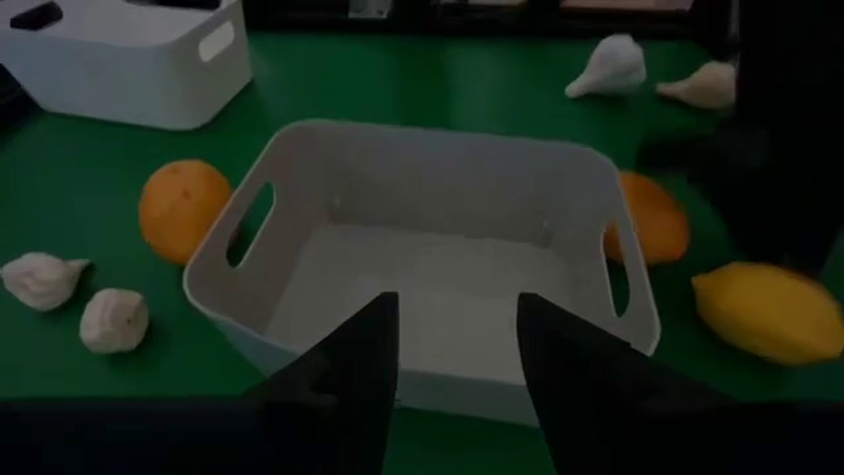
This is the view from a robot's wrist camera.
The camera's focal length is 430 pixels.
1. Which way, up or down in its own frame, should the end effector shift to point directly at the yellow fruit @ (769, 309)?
down
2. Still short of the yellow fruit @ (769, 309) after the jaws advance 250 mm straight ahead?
nope
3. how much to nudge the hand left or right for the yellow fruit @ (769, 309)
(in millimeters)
176 to the right
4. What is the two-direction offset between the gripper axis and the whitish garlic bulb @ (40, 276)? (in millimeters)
241 to the left and 51 down
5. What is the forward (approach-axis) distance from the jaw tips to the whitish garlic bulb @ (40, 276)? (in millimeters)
133
